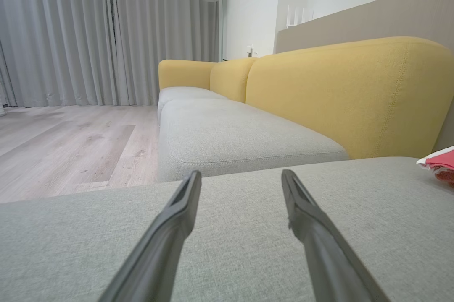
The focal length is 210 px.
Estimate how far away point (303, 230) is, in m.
0.080
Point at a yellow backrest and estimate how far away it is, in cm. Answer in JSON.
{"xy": [366, 90], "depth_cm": 63.1}
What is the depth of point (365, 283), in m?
0.057
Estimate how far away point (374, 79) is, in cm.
60.7
